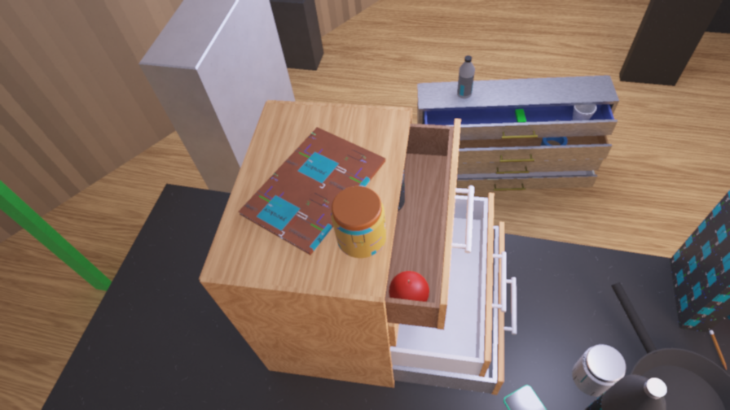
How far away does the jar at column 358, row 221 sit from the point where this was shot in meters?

0.761

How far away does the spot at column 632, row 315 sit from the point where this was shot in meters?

1.181

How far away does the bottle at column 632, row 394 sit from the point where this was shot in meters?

0.889

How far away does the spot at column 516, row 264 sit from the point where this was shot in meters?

1.344

